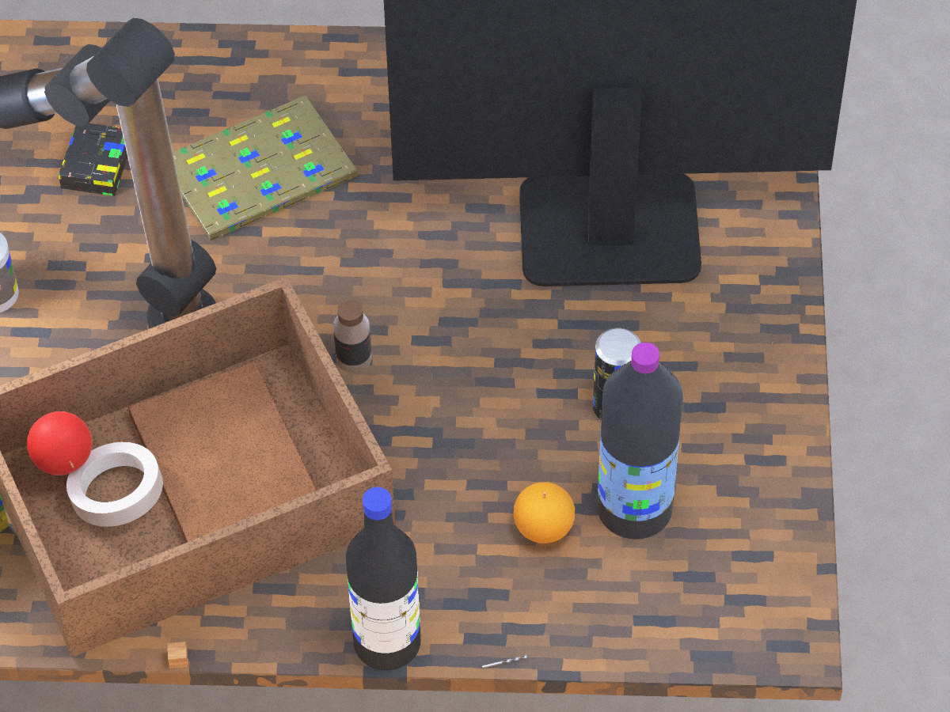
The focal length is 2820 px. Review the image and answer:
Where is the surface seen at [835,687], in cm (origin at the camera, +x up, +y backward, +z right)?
(-37.0, -314.4, 40.2)

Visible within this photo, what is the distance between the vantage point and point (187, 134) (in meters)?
3.607

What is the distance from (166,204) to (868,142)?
190.2 centimetres

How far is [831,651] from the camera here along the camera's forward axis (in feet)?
10.398

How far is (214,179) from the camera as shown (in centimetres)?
354.8

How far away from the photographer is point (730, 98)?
3.302 meters

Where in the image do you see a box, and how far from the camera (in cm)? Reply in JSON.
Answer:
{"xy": [221, 451], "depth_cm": 330.2}

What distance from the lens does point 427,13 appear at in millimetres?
3169

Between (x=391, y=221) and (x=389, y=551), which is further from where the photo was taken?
(x=391, y=221)

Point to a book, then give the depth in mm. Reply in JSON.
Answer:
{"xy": [260, 167], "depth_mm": 3559}

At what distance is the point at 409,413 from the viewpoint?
335.9cm

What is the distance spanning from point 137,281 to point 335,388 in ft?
0.930

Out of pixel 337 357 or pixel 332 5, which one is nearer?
pixel 337 357

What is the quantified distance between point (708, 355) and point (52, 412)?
78.5 cm

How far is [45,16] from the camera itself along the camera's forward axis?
4.978m

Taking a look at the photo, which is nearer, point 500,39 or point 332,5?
point 500,39

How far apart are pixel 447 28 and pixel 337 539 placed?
1.957ft

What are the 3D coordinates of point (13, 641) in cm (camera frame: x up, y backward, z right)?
(-32.3, -318.6, -52.2)

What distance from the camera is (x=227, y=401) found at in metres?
3.342
